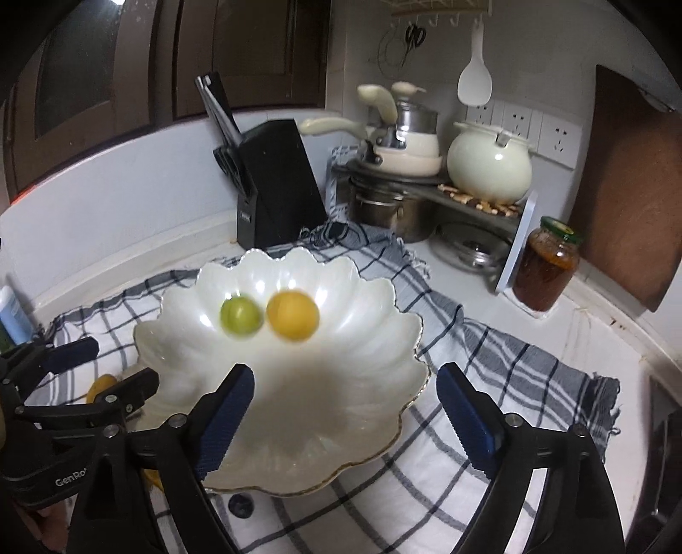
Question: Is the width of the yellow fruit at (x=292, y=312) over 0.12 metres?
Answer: Nope

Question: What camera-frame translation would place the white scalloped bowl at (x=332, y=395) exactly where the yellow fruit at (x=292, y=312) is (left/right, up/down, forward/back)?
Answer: Left 0.044 metres, then up 0.079 metres, then forward 0.036 metres

